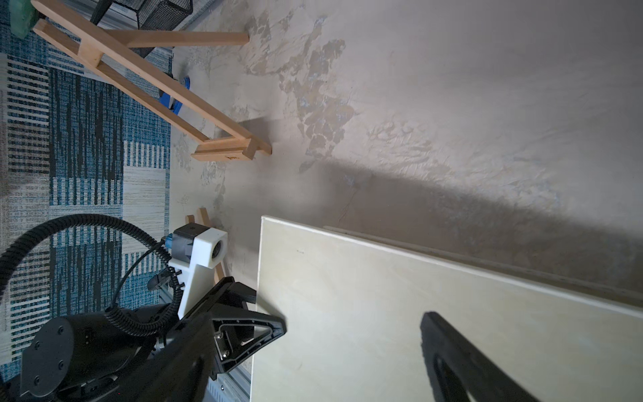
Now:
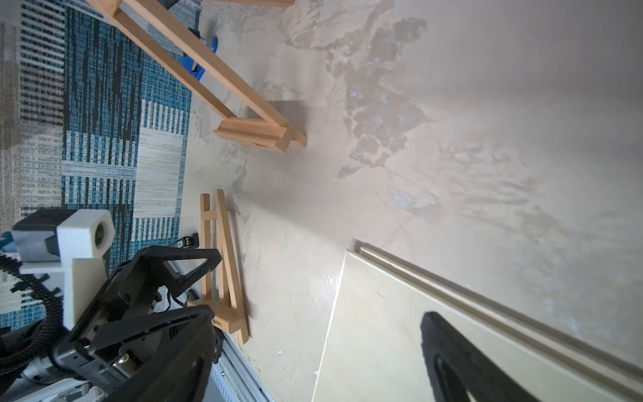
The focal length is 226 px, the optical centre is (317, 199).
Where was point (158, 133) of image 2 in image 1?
[142, 170]
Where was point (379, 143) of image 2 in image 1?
[326, 138]
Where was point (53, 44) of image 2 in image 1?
[37, 101]
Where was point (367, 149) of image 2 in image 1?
[318, 145]
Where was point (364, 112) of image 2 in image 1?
[312, 116]
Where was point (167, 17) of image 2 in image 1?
[143, 63]
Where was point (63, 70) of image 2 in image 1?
[48, 123]
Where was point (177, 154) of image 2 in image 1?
[161, 187]
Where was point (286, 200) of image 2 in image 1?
[261, 204]
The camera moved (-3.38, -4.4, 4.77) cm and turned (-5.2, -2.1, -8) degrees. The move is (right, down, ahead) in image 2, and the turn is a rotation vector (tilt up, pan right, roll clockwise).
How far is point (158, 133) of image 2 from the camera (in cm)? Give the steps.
Same point in image 1: (142, 170)
Lens distortion: small
Without the rotation = (142, 170) rotated by (5.2, 2.1, 8) degrees = (159, 126)
Parallax in y = 126 - 133 = -7 px, too small to triangulate
Depth ≈ 66.3 cm
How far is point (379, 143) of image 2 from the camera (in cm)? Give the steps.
Same point in image 1: (326, 138)
Lens distortion: small
Without the rotation = (326, 138) rotated by (5.2, 2.1, 8) degrees = (345, 118)
Parallax in x = 345 - 379 = -34 px
Pixels from centre = 345 - 317 = 28 px
Depth = (focal length * move right - pixels from centre * move ahead) / parallax = (226 * (-3.38) - 28 * 4.77) / (-34) = (-763.88 - 133.56) / (-34) = -897.44 / (-34) = 26.4 cm
